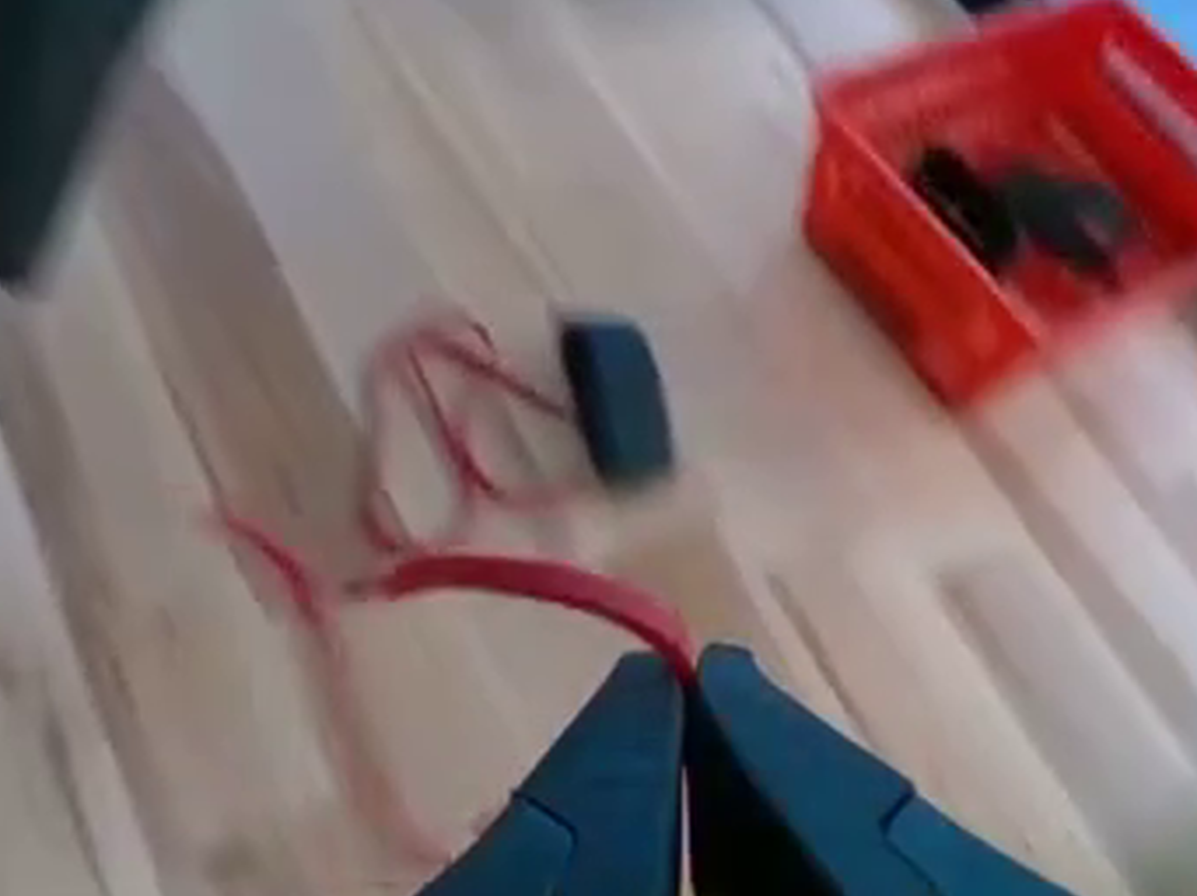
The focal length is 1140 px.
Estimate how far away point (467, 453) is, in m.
0.325
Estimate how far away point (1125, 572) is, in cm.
35.3
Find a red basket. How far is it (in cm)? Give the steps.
Position in the image: (1065, 89)
Opposite edges: (977, 32), (1113, 320)
Apparent span = sqrt((1113 - 977)^2 + (320 - 32)^2) = 318 px
Actual span ≈ 11.1 cm
Depth = focal length * actual span / apparent span = 1140 * 11.1 / 318 = 39.8 cm
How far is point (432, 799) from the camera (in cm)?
27.5
